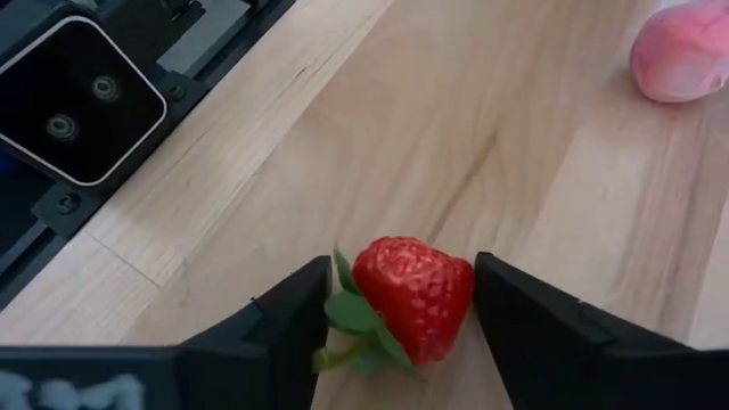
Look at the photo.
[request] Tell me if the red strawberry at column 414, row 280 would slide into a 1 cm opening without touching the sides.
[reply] no
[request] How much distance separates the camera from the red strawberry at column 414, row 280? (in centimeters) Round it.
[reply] 8
